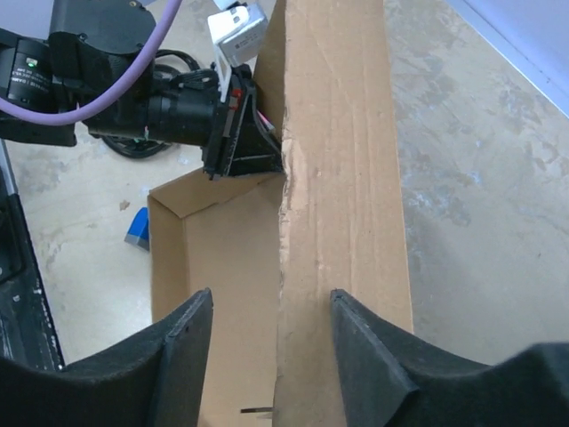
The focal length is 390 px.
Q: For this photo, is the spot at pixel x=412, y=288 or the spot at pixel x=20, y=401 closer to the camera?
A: spot at pixel x=20, y=401
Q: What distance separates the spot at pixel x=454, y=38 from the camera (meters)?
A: 0.550
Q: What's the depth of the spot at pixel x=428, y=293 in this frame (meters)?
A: 0.439
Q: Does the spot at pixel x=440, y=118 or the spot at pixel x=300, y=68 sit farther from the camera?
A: spot at pixel x=440, y=118
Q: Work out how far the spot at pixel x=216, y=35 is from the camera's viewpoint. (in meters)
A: 0.297
